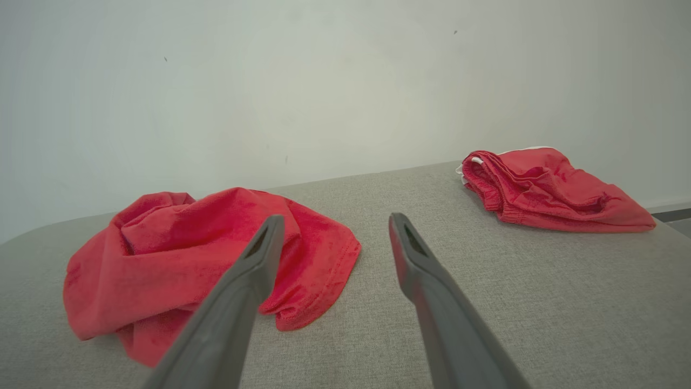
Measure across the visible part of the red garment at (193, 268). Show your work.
Physical size: about 25.0 cm
Edges: (64, 302), (349, 229)
Apparent size = sqrt((349 - 64)^2 + (302 - 229)^2) = 294 px
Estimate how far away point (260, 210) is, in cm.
22.5
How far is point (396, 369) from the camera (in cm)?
17.3
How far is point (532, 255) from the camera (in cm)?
24.0
